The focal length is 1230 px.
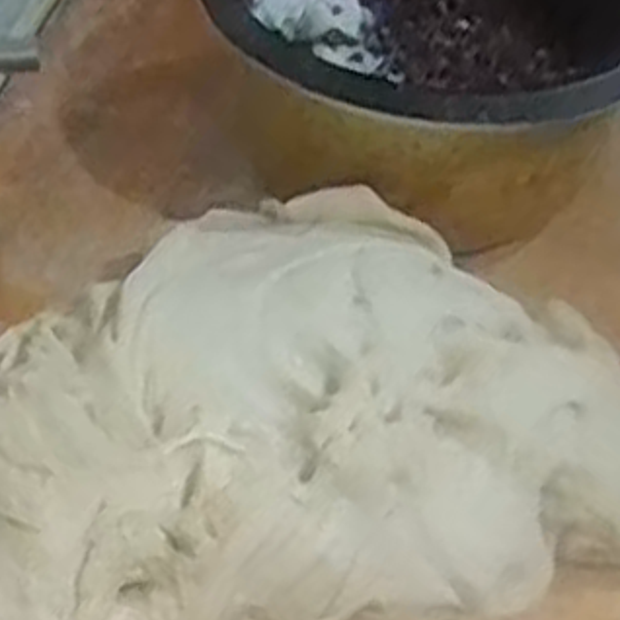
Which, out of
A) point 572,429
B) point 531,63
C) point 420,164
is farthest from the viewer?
point 531,63

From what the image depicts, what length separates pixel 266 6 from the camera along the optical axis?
851 millimetres

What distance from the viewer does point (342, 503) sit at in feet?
1.948

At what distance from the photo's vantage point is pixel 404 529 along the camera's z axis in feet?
1.974

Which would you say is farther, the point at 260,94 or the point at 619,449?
the point at 260,94

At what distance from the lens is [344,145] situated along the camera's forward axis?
0.761 m

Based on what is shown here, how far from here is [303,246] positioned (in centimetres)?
70.6

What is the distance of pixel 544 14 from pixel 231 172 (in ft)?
0.766

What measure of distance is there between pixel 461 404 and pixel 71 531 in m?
0.230

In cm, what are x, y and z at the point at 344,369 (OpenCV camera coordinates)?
(1.7, 3.1, 63.3)

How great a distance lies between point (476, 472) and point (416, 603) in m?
0.077

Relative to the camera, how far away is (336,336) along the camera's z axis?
0.647 meters

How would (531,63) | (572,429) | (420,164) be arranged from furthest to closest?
(531,63), (420,164), (572,429)

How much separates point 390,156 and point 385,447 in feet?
0.697

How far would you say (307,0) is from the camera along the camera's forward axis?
33.31 inches

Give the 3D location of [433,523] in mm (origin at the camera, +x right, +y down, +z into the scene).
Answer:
(61, 106, 608)

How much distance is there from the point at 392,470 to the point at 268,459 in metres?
0.062

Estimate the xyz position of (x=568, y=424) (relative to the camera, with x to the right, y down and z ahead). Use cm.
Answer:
(14.1, 6.3, 68.5)

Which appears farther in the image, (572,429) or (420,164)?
(420,164)

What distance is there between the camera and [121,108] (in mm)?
897

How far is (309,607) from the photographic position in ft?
1.903

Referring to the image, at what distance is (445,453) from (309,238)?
157 millimetres
